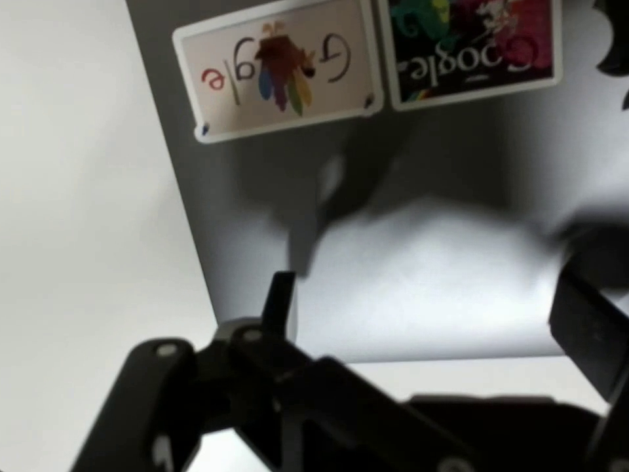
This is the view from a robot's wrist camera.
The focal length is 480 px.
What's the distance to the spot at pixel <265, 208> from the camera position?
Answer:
185 mm
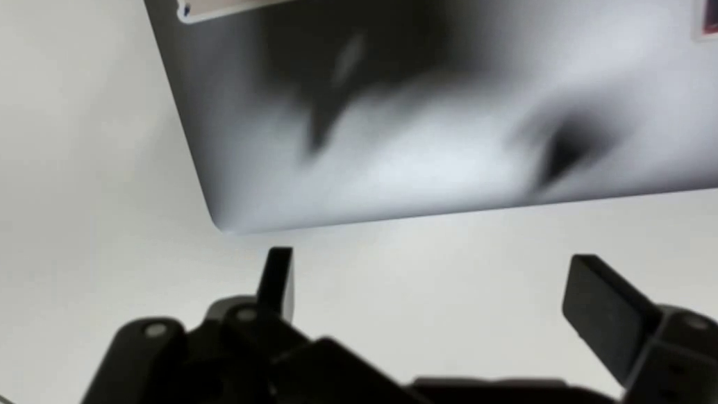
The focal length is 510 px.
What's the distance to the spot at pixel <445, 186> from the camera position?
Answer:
209 mm
